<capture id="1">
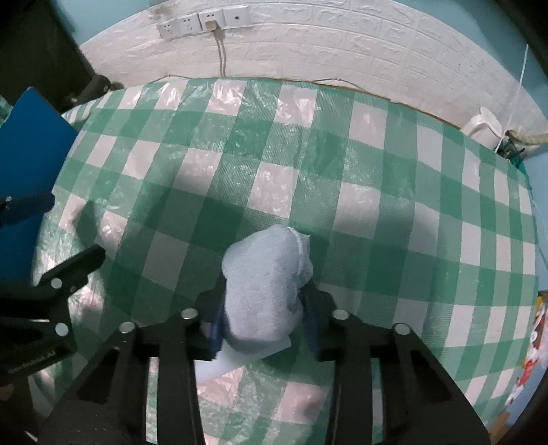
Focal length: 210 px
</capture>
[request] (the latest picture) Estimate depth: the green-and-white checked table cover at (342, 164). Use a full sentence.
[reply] The picture puts the green-and-white checked table cover at (342, 164) at a depth of 14.1 cm.
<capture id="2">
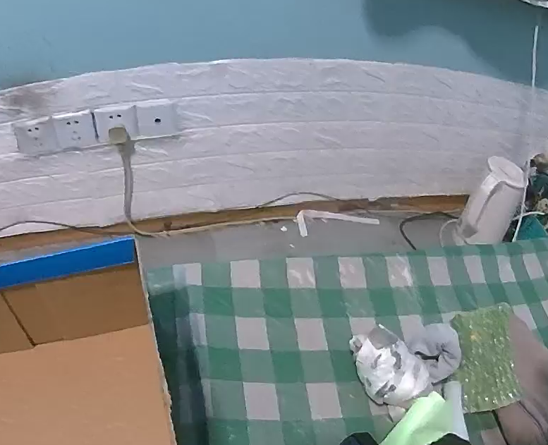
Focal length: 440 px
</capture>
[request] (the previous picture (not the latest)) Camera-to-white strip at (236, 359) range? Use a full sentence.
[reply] The z-distance from the camera to the white strip at (236, 359) is 9.8 cm.
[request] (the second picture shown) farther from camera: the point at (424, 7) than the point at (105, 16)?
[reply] Yep.
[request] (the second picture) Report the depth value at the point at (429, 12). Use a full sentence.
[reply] The camera's distance to the point at (429, 12) comes out to 84.8 cm.
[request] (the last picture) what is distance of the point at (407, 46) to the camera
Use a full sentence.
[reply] The depth of the point at (407, 46) is 89.6 cm.
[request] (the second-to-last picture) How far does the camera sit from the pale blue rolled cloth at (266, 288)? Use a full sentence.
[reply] Along the camera's viewing axis, the pale blue rolled cloth at (266, 288) is 8.3 cm out.
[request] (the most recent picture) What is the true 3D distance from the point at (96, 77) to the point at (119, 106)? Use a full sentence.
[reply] The actual distance between the point at (96, 77) and the point at (119, 106) is close to 8.2 cm.
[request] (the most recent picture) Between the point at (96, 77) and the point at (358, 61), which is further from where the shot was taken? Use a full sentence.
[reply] As for the point at (358, 61) and the point at (96, 77), the farther away is the point at (358, 61).
